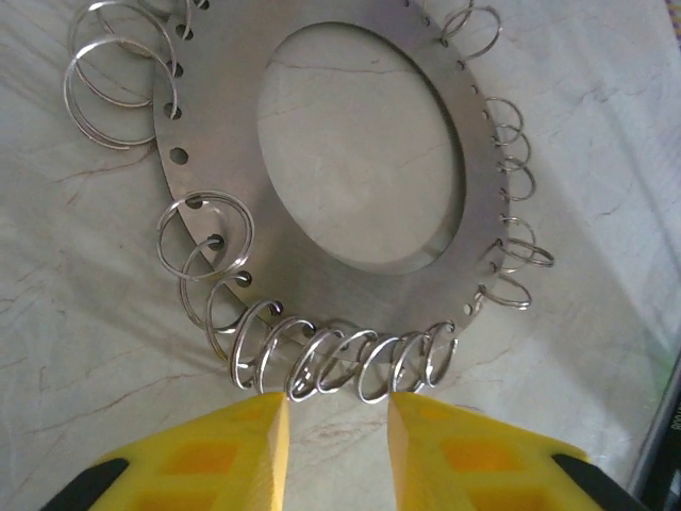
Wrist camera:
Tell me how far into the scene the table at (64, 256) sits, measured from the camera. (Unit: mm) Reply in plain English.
Somewhere near 90 millimeters.

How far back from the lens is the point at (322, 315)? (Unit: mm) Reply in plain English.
121 millimeters or so.

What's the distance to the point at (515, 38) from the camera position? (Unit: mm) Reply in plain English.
Looks like 207 millimeters.

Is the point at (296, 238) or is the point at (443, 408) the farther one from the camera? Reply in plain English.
The point at (296, 238) is further.

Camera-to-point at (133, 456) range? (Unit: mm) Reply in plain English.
The depth is 66 millimeters.

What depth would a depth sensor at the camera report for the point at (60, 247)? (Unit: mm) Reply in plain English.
Roughly 89 millimeters from the viewpoint.

